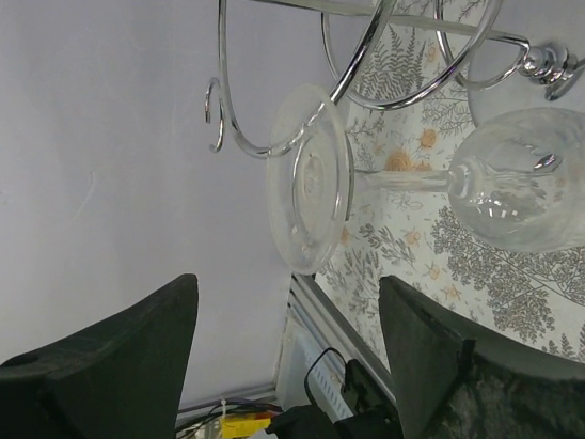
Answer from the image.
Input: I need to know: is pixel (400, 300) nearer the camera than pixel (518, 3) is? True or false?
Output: True.
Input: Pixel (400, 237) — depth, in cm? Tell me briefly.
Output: I'd estimate 47.1 centimeters.
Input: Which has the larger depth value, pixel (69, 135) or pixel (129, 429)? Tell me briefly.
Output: I'd go with pixel (69, 135).
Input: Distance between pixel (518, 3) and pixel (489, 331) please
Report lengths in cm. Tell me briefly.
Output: I'd say 30.3 centimeters.
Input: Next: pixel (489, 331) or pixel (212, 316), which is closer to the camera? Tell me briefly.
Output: Pixel (489, 331) is the nearer one.
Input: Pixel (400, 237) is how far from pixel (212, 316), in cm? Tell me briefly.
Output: The distance is about 37.4 centimeters.
